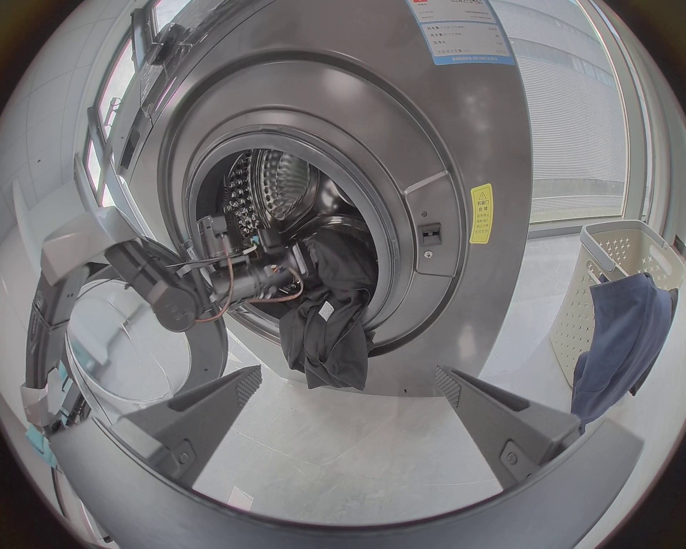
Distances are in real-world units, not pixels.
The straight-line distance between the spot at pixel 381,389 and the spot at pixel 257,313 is 14.0 inches.
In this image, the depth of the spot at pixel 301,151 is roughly 5.6 inches.
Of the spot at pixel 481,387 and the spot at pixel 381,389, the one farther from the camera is the spot at pixel 381,389.
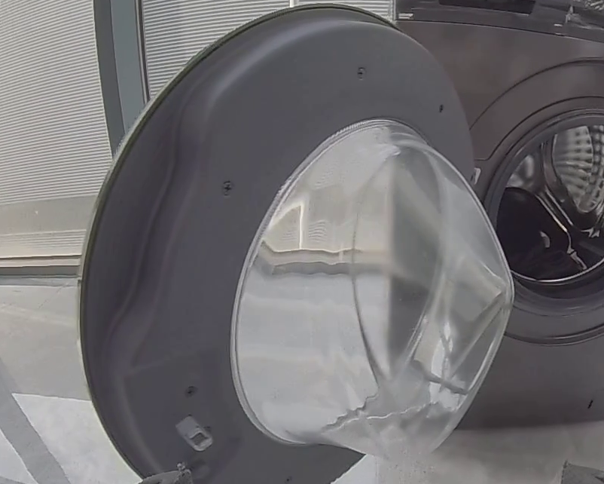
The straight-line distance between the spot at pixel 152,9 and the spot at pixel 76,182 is 25.6 inches.
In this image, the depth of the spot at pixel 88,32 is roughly 43.4 inches.
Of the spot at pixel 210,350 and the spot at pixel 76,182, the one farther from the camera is the spot at pixel 76,182.
